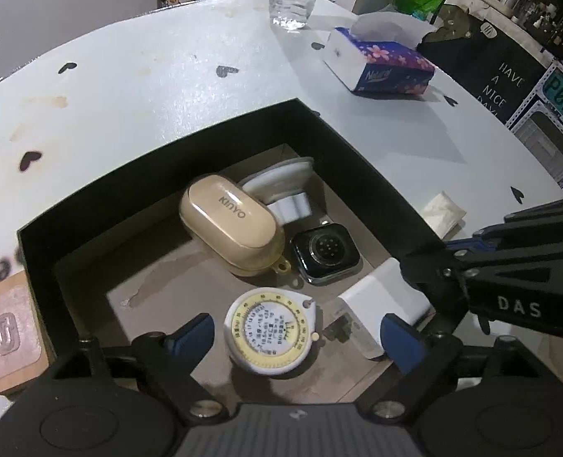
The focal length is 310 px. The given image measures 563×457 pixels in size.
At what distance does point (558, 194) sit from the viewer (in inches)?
13.77

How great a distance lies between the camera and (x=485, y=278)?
0.11m

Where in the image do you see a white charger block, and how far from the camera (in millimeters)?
[381,301], 178 millimeters

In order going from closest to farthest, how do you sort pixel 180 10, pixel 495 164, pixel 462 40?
pixel 495 164 < pixel 180 10 < pixel 462 40

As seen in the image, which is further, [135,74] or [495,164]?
[495,164]

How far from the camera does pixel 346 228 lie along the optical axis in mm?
220

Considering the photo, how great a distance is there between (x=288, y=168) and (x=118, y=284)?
0.13 meters

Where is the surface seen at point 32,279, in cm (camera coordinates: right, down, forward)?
(-12.2, 2.2, 11.4)

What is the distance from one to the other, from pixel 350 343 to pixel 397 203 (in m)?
0.10

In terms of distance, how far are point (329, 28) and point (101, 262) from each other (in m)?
0.48

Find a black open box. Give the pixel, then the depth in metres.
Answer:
(173, 163), 0.177 metres

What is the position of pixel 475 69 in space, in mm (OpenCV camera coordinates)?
(918, -790, 1140)

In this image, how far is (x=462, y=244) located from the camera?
5.89 inches

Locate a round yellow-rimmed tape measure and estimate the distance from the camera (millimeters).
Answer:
[270,330], 169 millimeters

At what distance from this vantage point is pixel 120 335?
0.548 ft

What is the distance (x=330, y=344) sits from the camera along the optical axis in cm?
18.8

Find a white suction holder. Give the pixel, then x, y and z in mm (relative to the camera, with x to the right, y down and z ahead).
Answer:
(281,184), at (0, -28, 196)

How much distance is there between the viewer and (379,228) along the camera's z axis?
0.656 ft

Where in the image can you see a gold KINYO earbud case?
[231, 226]

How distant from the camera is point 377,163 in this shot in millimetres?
283

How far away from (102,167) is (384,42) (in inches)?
13.18

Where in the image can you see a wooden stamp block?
[6,338]

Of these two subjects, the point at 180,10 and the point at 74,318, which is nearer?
the point at 74,318
